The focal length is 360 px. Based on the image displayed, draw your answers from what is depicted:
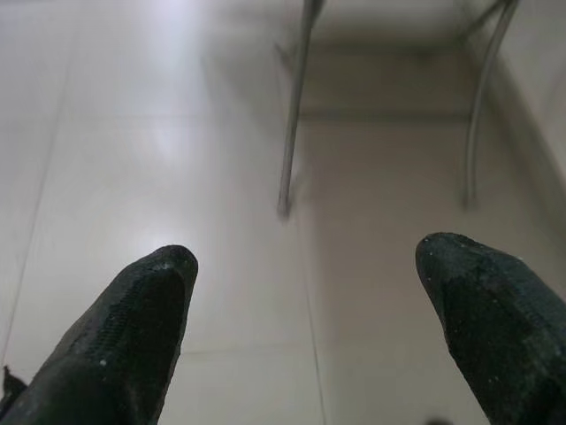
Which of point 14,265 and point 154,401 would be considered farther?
point 14,265

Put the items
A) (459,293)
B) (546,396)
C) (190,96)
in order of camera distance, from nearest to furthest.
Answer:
(546,396) → (459,293) → (190,96)

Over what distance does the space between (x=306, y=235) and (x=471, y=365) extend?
0.76 m

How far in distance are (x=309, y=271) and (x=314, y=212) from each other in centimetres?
14.3

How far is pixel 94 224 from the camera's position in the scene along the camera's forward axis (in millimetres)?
812

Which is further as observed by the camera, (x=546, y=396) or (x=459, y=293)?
(x=459, y=293)

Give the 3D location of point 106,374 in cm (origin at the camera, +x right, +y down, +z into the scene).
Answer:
(-2.8, 2.6, 5.8)

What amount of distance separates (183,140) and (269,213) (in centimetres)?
30.0

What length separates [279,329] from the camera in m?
0.75

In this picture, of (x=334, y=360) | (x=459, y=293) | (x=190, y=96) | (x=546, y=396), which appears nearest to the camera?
(x=546, y=396)

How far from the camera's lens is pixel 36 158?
86.7 centimetres

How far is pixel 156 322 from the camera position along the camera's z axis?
74 millimetres

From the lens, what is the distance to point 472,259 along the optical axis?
0.08 metres

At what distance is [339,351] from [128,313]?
29.10 inches

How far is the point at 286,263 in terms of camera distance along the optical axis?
0.81 meters

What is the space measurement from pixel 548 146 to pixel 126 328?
3.395 ft

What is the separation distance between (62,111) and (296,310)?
0.77 m

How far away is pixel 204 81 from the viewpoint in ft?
3.32

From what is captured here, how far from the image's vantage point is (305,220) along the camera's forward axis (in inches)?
33.55

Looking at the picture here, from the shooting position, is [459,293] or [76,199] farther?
[76,199]

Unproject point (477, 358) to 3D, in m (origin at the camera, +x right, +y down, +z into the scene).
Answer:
(0.039, 0.029, 0.072)

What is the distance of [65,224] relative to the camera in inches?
31.81

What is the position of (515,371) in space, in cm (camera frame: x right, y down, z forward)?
(4.0, 2.7, 6.2)
